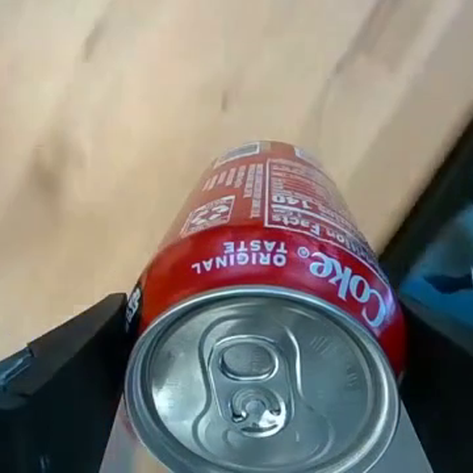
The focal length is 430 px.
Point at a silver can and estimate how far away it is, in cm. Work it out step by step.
Position in the image: (262, 392)
Edges: (126, 378), (394, 380)
Size in pixels = √((394 - 126)² + (380 - 378)²) = 268 px
True size ≈ 5.1 cm
Depth = focal length · true size / size in pixels = 430 · 5.1 / 268 = 8.2 cm
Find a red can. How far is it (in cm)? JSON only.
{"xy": [266, 231], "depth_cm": 8.4}
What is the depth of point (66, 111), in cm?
27.2
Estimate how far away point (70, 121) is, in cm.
27.4
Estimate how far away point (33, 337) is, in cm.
31.1
